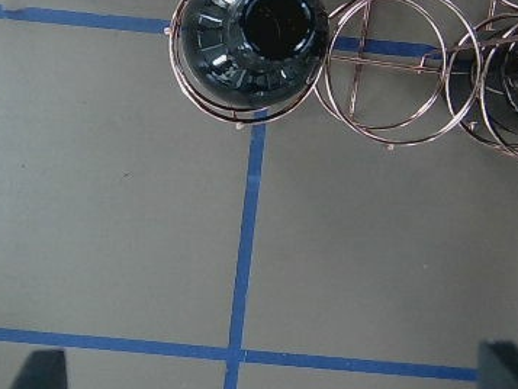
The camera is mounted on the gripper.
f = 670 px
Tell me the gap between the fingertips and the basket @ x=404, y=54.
Measured from the fingertips, the basket @ x=404, y=54 is 14.1 in away.
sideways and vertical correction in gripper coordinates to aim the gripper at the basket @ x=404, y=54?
The alignment correction needed for the basket @ x=404, y=54 in the gripper's own frame is 4.7 in to the right and 2.7 in up.
